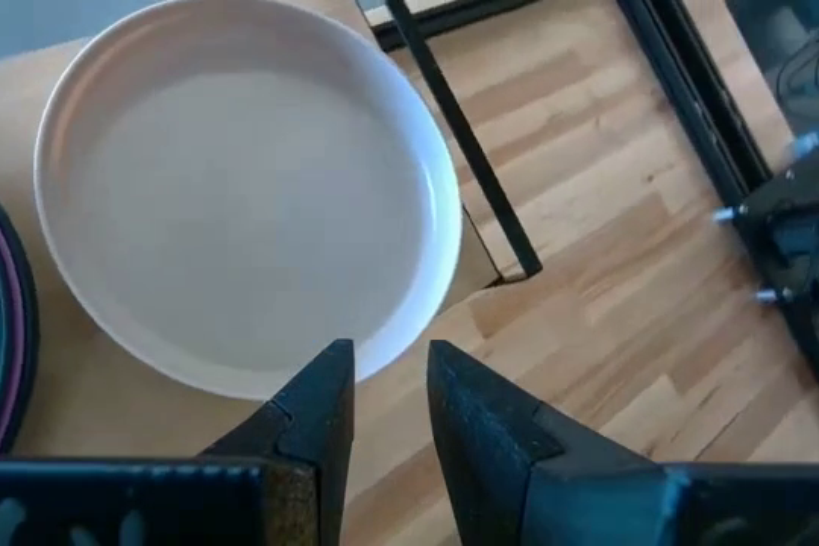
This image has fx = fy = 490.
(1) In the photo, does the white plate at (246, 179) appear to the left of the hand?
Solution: Yes.
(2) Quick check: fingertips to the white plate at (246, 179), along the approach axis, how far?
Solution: The white plate at (246, 179) is 0.145 metres ahead.
